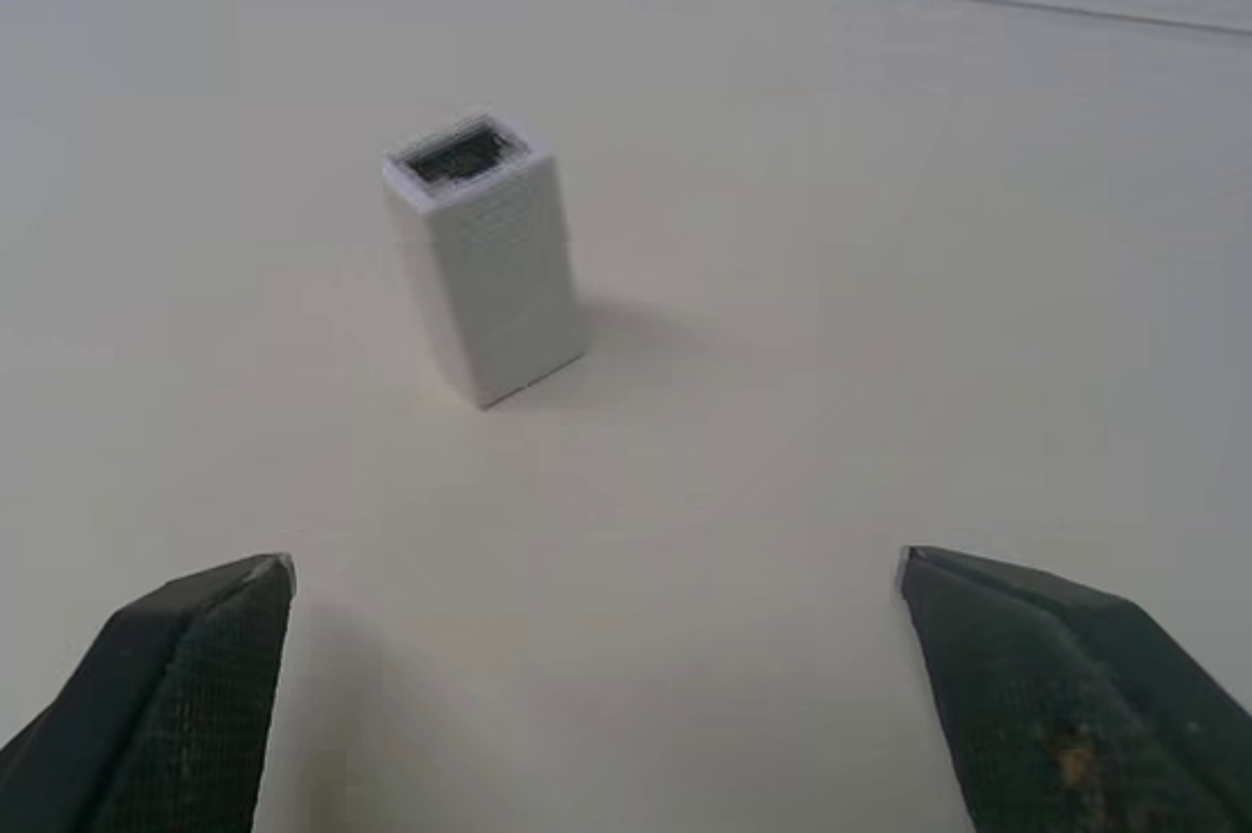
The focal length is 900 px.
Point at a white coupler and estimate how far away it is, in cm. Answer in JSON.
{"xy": [485, 259], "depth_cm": 11.6}
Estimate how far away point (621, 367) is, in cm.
13.6
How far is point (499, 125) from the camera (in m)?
0.116
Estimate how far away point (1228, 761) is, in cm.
5.7
